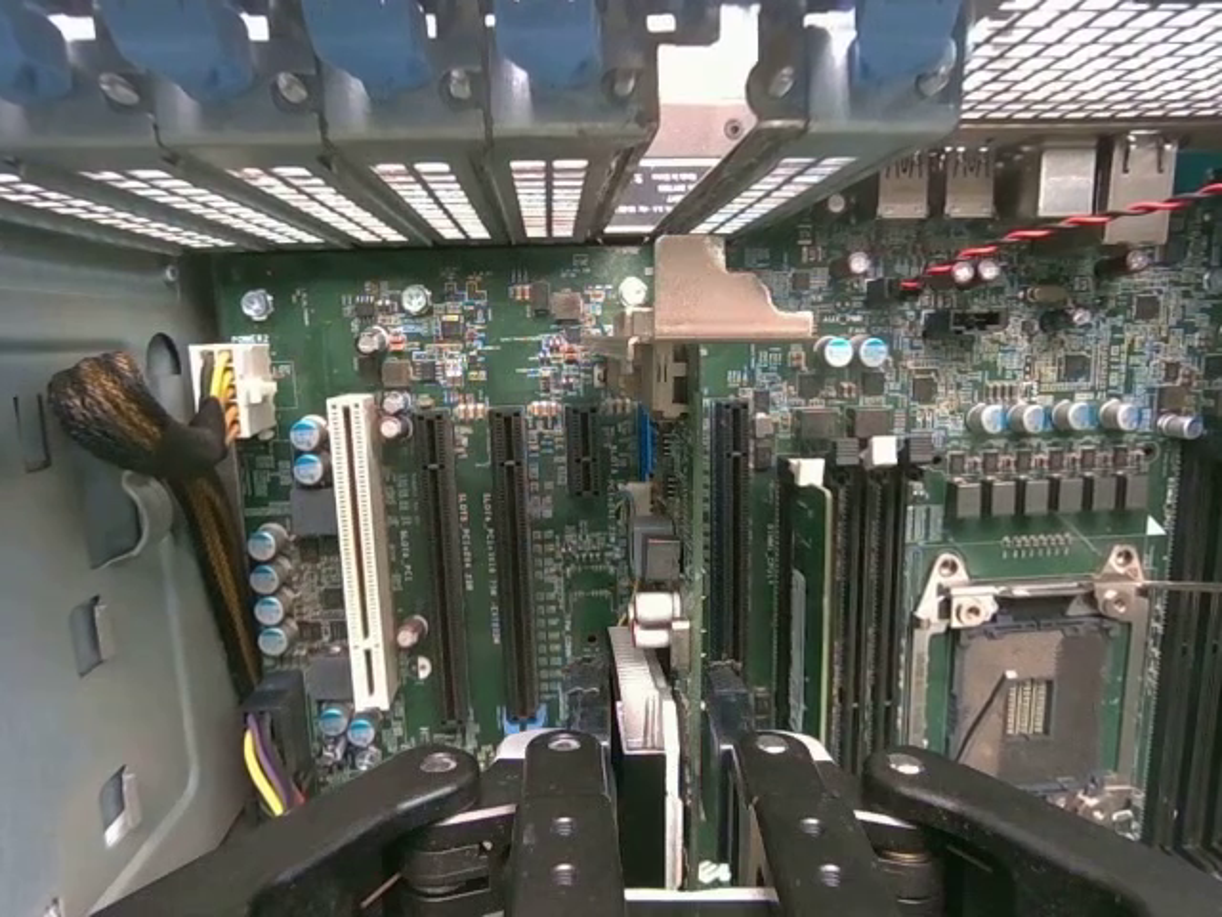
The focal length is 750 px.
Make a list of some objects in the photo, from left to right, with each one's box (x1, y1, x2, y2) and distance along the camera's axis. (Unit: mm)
black cable bundle: [48, 352, 260, 697], 135 mm
white power connector: [189, 344, 277, 439], 187 mm
green motherboard: [214, 208, 1222, 837], 222 mm
blue silver capacitor: [246, 523, 288, 562], 202 mm
blue silver capacitor: [248, 556, 292, 596], 203 mm
blue silver capacitor: [254, 588, 296, 627], 204 mm
blue silver capacitor: [258, 621, 298, 657], 206 mm
blue silver capacitor: [288, 415, 328, 453], 198 mm
blue silver capacitor: [292, 453, 330, 487], 200 mm
blue silver capacitor: [319, 705, 351, 739], 211 mm
white expansion slot: [327, 394, 399, 711], 193 mm
blue silver capacitor: [346, 713, 378, 749], 212 mm
black expansion slot: [416, 409, 470, 722], 204 mm
black expansion slot: [487, 407, 538, 718], 206 mm
black expansion slot: [565, 405, 601, 497], 208 mm
black expansion slot: [708, 399, 750, 661], 208 mm
black expansion slot: [829, 468, 907, 774], 215 mm
blue silver capacitor: [852, 334, 890, 369], 206 mm
blue silver capacitor: [964, 403, 1006, 436], 211 mm
black expansion slot: [1144, 441, 1222, 873], 241 mm

